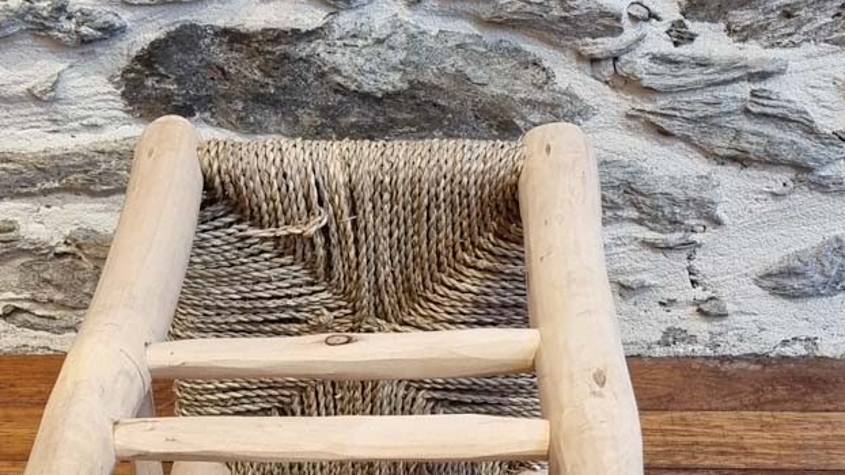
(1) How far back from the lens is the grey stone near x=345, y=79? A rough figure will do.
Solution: Around 5 ft.
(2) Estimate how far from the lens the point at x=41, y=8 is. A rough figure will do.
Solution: Around 5 ft.
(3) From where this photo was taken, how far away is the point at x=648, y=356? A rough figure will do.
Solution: Around 6 ft.
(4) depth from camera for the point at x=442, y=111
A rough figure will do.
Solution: Around 5 ft.
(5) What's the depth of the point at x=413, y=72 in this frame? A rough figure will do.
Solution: Around 5 ft.
